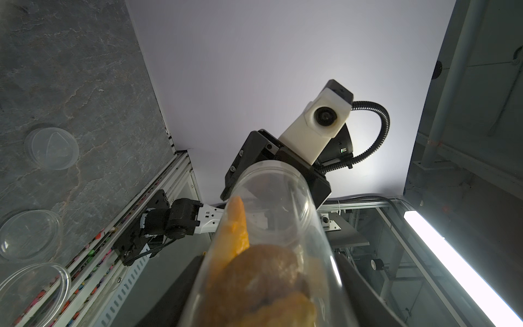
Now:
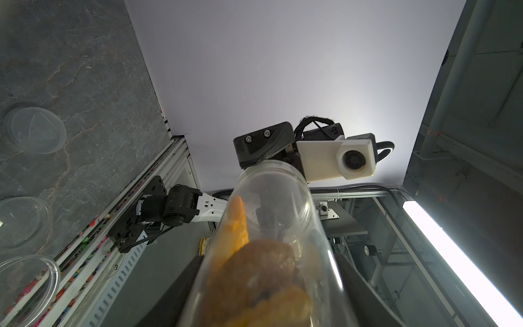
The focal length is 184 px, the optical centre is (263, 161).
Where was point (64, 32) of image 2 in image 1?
[81, 60]
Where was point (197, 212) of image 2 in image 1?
[198, 223]
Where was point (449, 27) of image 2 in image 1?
[435, 44]
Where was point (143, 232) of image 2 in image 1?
[146, 245]
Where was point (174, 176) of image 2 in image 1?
[176, 189]
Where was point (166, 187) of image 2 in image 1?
[169, 200]
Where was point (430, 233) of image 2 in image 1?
[432, 243]
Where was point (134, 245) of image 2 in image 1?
[137, 257]
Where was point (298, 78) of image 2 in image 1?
[295, 94]
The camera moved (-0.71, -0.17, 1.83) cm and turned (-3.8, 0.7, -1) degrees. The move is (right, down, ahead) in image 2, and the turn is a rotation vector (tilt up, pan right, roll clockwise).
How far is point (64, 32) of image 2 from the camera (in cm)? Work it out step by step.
Same point in image 1: (81, 60)
Lens distortion: small, but non-square pixels can throw off triangulation
Estimated depth ~ 31.0 cm
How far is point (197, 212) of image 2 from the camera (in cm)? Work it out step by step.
Same point in image 1: (198, 223)
Lens distortion: small
Corrected for the turn = (198, 223) rotated by (3.8, -0.7, 1) degrees = (196, 209)
Parallax in y = 209 - 212 = -3 px, too small to triangulate
Estimated depth ~ 43.5 cm
